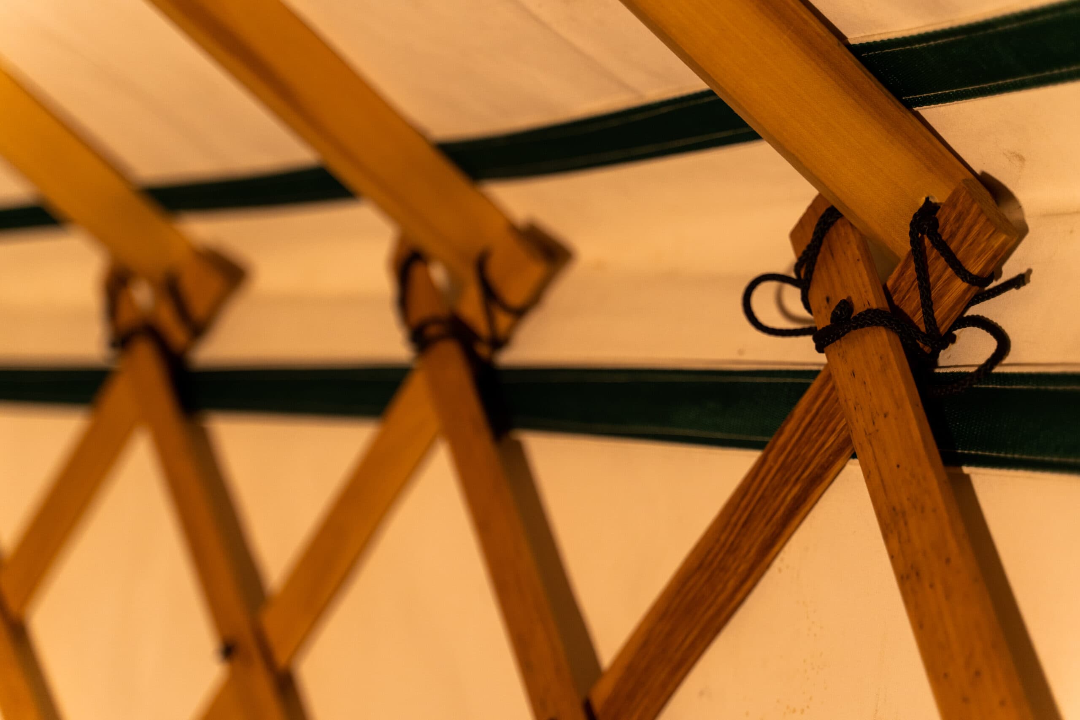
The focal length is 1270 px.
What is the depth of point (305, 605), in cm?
100.9
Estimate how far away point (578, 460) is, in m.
0.883
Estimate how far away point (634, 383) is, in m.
0.850
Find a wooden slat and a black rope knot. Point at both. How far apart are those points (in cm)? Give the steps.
Wooden slat: pixel (352, 519), depth ≈ 98.5 cm
Black rope knot: pixel (891, 321), depth ≈ 69.5 cm
Difference in the image plane ≈ 36.6 cm
Depth difference = 98.5 - 69.5 = 29.0 cm
Distance = sqrt(difference in the image plane^2 + depth difference^2) = sqrt(36.6^2 + 29.0^2) = 46.7 cm
